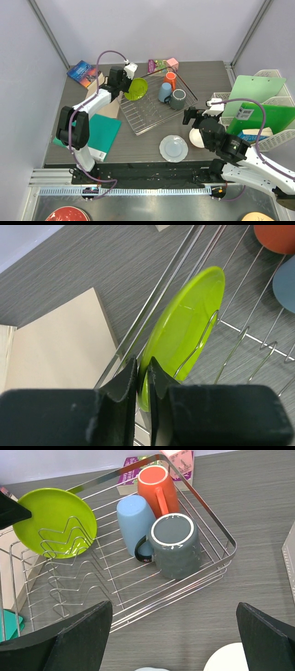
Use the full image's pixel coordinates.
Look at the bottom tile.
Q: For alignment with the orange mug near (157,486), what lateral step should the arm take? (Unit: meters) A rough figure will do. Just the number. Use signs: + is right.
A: -0.03
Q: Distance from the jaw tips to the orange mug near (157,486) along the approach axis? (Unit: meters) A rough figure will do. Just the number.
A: 0.30
